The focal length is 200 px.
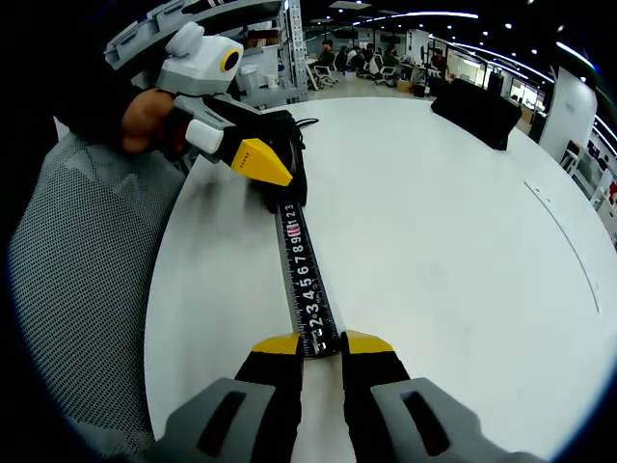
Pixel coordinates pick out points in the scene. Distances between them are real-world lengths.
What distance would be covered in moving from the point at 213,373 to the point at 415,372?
0.458ft

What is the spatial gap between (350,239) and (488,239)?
0.501 ft

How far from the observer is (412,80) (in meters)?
3.014

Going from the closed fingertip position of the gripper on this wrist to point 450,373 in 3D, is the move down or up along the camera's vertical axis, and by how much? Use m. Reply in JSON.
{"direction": "down", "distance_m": 0.033}

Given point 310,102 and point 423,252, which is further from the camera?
point 310,102

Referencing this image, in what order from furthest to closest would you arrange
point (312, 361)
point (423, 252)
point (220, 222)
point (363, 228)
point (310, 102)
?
point (310, 102) > point (220, 222) > point (363, 228) > point (423, 252) > point (312, 361)

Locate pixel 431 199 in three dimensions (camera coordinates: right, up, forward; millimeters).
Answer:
(128, 42, 198)

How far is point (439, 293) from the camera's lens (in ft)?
0.439

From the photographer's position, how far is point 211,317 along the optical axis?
0.136 metres

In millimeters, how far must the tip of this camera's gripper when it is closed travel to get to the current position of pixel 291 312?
25

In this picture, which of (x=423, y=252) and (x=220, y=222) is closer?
(x=423, y=252)

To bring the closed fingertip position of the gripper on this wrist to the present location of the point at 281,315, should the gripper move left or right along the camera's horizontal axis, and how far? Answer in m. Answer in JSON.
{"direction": "left", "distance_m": 0.028}

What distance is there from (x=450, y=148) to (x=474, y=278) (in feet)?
0.846

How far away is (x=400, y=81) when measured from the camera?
3.021 metres

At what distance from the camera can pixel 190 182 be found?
0.263 metres

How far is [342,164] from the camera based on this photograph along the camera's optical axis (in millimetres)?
246

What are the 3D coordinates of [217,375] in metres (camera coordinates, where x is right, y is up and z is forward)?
(-0.069, -0.098, 0.108)

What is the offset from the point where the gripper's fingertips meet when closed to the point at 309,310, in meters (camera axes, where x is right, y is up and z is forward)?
(-0.008, 0.015, 0.000)

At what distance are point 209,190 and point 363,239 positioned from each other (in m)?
0.205

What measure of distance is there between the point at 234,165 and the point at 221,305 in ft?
0.365

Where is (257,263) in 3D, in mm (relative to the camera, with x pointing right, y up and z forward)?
(-48, -22, 165)

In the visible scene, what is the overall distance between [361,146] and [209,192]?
8.78 inches

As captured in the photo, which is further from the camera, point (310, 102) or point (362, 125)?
point (310, 102)

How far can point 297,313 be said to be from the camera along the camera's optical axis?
124 mm

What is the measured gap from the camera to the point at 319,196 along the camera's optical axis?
21.1 cm

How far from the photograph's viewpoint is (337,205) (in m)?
0.200

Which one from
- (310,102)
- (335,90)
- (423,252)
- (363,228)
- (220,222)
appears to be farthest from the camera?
(335,90)
